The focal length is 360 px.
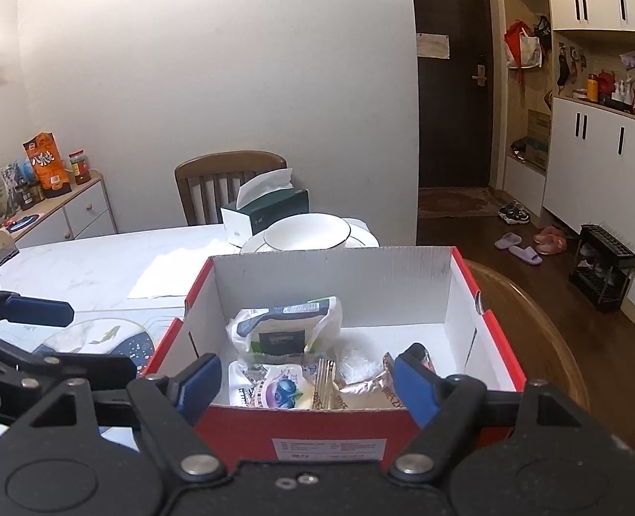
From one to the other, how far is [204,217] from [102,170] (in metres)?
0.52

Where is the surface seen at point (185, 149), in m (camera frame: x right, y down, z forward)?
(-0.512, -0.427, 1.312)

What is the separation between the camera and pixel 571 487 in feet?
0.13

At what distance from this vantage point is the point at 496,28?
2266 mm

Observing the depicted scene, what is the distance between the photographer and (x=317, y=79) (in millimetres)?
1207

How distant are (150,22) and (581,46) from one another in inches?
100.28

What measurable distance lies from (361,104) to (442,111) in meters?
1.80

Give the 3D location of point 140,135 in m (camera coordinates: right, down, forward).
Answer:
(-0.698, -0.496, 1.271)

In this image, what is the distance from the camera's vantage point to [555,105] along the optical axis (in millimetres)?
1876

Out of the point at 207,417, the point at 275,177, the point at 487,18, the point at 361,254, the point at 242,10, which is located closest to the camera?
the point at 207,417

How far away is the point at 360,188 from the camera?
1411mm

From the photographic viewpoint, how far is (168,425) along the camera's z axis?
6.5 centimetres

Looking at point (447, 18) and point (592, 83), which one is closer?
point (592, 83)

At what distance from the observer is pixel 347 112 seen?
1.27 metres

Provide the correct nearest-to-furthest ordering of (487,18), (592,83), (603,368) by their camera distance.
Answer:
1. (603,368)
2. (592,83)
3. (487,18)

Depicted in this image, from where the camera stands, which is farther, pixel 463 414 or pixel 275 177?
pixel 275 177

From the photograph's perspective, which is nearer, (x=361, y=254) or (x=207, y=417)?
(x=207, y=417)

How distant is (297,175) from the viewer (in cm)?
138.3

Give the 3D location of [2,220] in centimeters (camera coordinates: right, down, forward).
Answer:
(-114.0, -15.5, 94.8)

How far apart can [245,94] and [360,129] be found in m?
0.44

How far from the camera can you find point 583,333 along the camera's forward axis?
1.38m

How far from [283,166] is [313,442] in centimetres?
109.7

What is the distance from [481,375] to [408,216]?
4.069ft
